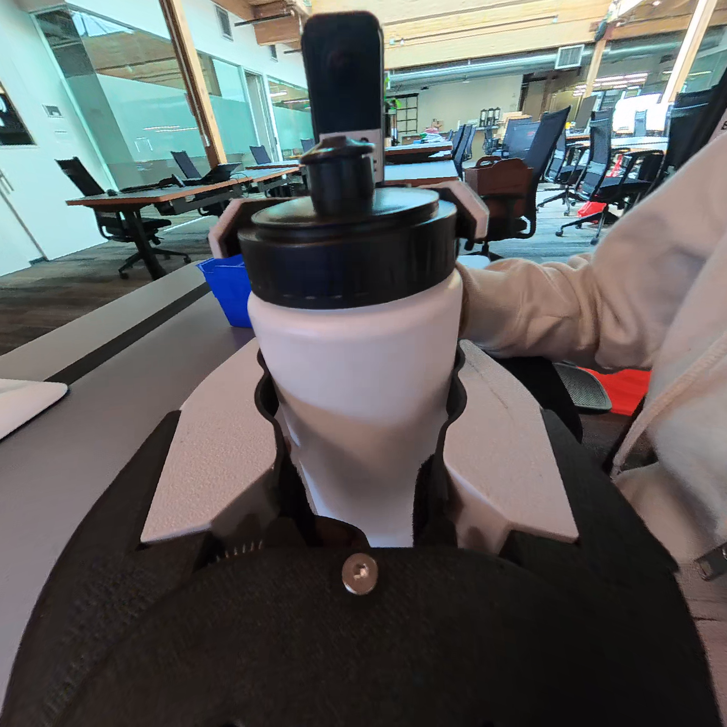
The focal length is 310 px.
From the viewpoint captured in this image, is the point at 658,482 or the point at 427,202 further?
the point at 658,482

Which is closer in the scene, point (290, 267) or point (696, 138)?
point (290, 267)

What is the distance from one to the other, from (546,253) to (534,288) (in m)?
3.000

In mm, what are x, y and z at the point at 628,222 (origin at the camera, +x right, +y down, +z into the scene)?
(230, -122, 264)

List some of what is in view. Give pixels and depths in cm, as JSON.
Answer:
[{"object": "white bottle", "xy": [356, 370], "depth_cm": 8.4}, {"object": "bench", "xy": [98, 452], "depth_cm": 29.3}, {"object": "black lid", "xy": [348, 255], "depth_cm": 7.1}]

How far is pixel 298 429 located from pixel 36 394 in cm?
46.1

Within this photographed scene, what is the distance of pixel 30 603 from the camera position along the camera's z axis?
192 millimetres

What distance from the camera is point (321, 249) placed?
0.230 feet

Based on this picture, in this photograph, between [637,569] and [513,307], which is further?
[513,307]

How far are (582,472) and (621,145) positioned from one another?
442.5 centimetres

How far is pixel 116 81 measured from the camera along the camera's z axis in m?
3.991

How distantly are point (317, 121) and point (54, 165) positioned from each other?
5812 mm

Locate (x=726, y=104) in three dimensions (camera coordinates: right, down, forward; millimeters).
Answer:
(524, -374, 440)

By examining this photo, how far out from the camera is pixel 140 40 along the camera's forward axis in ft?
13.874

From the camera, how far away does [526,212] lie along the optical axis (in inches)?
74.50

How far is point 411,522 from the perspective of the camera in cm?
12.5

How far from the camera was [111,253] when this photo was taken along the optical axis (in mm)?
3898

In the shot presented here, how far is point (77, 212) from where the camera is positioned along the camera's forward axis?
13.427 ft
